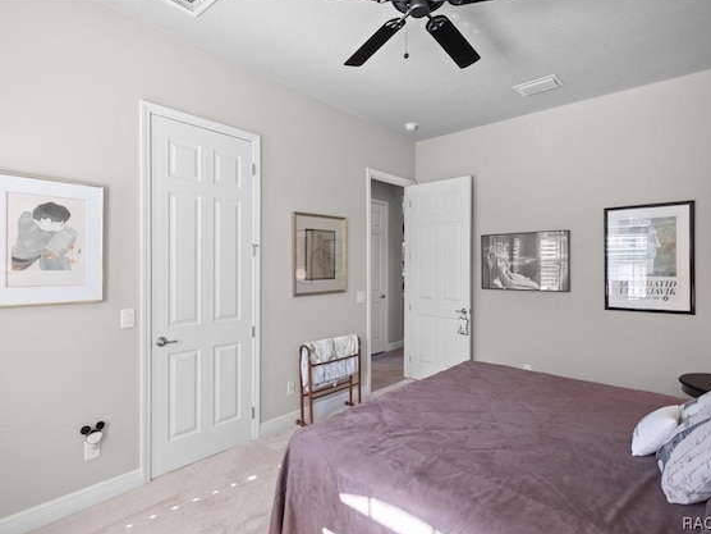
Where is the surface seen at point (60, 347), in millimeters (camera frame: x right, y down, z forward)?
(-1667, 456, 2225)

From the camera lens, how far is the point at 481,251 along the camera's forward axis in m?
4.25

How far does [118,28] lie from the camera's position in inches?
95.3

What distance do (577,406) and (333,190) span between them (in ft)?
9.03

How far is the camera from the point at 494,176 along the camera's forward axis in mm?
4161

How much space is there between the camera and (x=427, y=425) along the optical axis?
1769 millimetres

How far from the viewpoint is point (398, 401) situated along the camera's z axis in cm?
208

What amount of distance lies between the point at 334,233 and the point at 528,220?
6.65ft

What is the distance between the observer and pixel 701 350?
3.00 metres

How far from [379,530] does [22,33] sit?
295 centimetres

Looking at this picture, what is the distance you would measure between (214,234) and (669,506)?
2.85 metres

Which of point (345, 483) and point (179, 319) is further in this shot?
point (179, 319)

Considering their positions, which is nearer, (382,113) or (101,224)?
(101,224)

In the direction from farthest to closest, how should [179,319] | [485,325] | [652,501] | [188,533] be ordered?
1. [485,325]
2. [179,319]
3. [188,533]
4. [652,501]

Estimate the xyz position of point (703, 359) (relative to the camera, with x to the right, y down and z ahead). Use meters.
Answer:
(2.81, 0.74, 2.98)

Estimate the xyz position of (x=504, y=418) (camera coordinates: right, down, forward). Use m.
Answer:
(0.73, 0.74, 1.85)

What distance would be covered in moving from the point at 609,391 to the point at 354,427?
158cm

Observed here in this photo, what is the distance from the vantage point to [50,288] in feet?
7.14

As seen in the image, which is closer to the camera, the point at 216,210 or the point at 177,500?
the point at 177,500

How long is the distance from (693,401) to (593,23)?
7.48 ft

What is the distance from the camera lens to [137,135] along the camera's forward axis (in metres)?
2.51

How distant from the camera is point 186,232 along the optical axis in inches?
108

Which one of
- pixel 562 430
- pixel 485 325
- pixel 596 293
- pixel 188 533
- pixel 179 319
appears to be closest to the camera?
pixel 562 430
